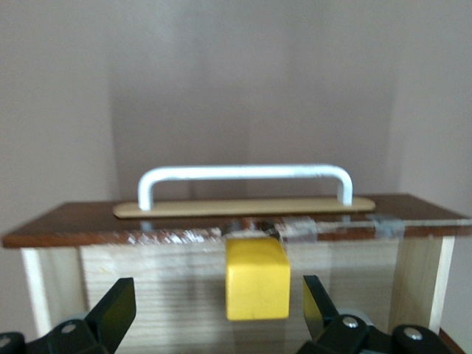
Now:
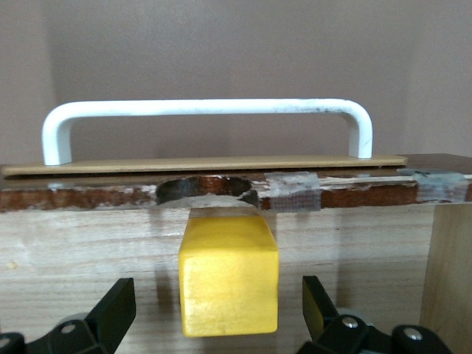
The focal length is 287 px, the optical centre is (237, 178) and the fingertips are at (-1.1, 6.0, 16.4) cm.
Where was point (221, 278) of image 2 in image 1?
[252, 282]
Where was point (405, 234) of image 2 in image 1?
[379, 250]
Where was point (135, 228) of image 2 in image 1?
[187, 245]
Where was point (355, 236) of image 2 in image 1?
[342, 252]
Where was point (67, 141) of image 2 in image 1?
[151, 193]
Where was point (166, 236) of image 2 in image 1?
[209, 251]
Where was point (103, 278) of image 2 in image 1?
[163, 280]
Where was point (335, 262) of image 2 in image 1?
[328, 270]
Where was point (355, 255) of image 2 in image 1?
[343, 265]
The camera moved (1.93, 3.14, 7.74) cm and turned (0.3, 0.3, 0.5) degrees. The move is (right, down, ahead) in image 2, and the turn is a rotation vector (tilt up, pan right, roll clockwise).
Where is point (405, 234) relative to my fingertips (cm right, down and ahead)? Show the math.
Same point in image 1: (379, 250)
Lens distortion: small
Corrected for the turn = (379, 250) rotated by (-0.3, -0.3, -0.5) degrees = (378, 250)
Parallax in x = 378 - 405 = -27 px
Pixels from centre = 378 - 237 = 141 px
Depth = (focal length · move right - pixels from centre · move ahead) / parallax = (287 · 1.93 - 141 · 7.74) / (-27) = (553.91 - 1091.34) / (-27) = -537.43 / (-27) = 19.9 cm
Right of the camera ≈ 11.8 cm
Down from the camera ≈ 3.9 cm
From the fingertips = (right, down, depth) - fingertips = (11.8, 3.9, 19.9) - (-1.1, 6.0, 16.4) = (12.9, -2.1, 3.5) cm
Between the fingers? no
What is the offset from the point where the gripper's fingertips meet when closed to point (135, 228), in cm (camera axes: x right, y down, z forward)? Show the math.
Same point in image 1: (187, 245)
Lens distortion: small
Corrected for the turn = (187, 245) rotated by (-0.3, -0.3, -0.5) degrees = (186, 247)
Parallax in x = 186 - 135 = 51 px
Pixels from centre = 186 - 237 = -51 px
Depth = (focal length · move right - pixels from centre · move ahead) / parallax = (287 · 1.93 - (-51) · 7.74) / 51 = (553.91 - (-394.74)) / 51 = 948.65 / 51 = 18.6 cm
Right of the camera = (x - centre x) · depth / focal length = (135 - 237) · 18.6 / 287 = -6.6 cm
Down from the camera = (y - centre y) · depth / focal length = (228 - 178) · 18.6 / 287 = 3.2 cm
From the fingertips = (right, down, depth) - fingertips = (-6.6, 3.2, 18.6) - (-1.1, 6.0, 16.4) = (-5.5, -2.8, 2.2) cm
Between the fingers? no
